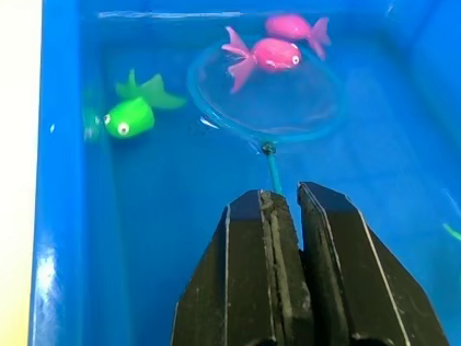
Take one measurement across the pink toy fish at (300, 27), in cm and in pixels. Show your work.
Real size ≈ 3.5 cm
Edge pixels: (276, 16), (330, 41)
Apparent size = √((330 - 276)² + (41 - 16)²) = 60 px
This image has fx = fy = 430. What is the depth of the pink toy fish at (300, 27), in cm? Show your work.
Depth = focal length × real size / apparent size = 430 × 3.5 / 60 = 25.1 cm
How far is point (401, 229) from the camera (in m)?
0.183
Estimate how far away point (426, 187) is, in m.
0.200
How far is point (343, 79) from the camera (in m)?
0.234
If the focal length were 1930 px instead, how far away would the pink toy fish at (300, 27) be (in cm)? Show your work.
Depth = focal length × real size / apparent size = 1930 × 3.5 / 60 = 112.6 cm
